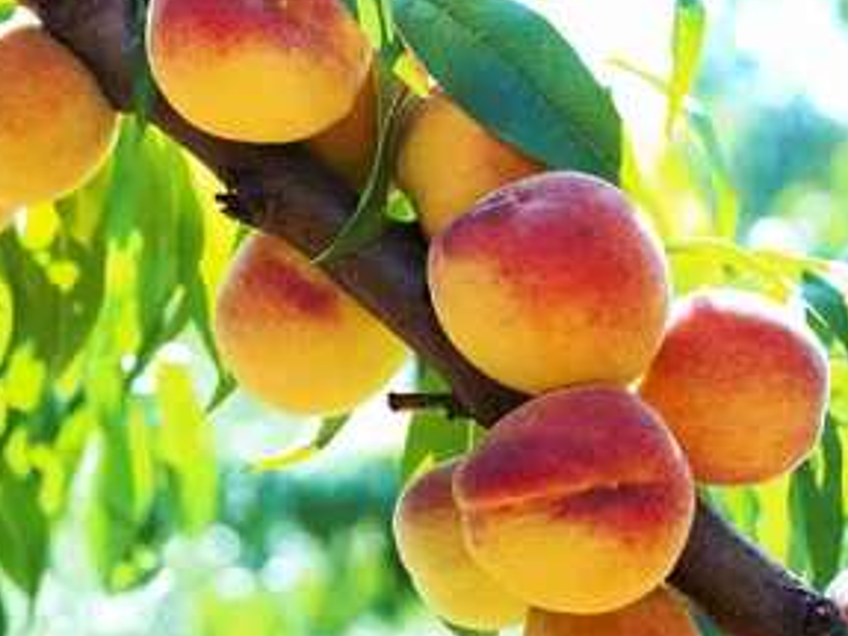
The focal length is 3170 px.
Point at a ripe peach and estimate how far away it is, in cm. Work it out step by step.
Position in the image: (554, 285)
Opposite edges: (429, 264), (669, 303)
Span in the image = √((669 − 429)² + (303 − 264)²) = 243 px
Actual span ≈ 7.2 cm
Depth = focal length × actual span ÷ span in the image = 3170 × 7.2 ÷ 243 = 93.9 cm
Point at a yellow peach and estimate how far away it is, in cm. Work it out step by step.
Position in the image: (299, 332)
Opposite edges: (226, 276), (373, 394)
Span in the image = √((373 − 226)² + (394 − 276)²) = 189 px
Actual span ≈ 6.2 cm
Depth = focal length × actual span ÷ span in the image = 3170 × 6.2 ÷ 189 = 104.0 cm
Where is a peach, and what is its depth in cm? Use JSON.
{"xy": [255, 34], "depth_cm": 96.1}
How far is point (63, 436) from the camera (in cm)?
137.1
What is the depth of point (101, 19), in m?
1.052
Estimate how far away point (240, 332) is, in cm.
105.3
